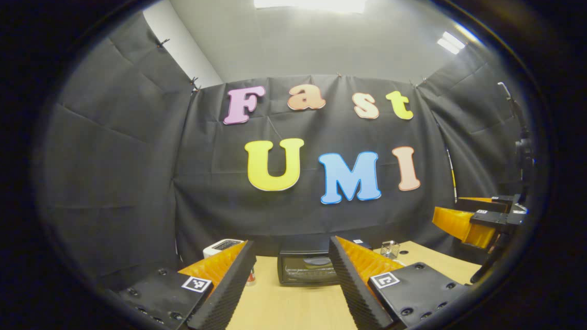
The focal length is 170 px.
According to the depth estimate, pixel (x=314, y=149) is 0.97 m from the camera.
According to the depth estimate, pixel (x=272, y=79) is 1.18 m from the camera.
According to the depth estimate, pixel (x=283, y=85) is 1.14 m from the camera.
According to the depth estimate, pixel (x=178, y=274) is 0.06 m from the camera.
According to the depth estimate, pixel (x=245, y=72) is 2.45 m from the camera.
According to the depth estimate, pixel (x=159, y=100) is 0.76 m from the camera.
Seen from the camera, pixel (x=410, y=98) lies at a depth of 1.10 m.
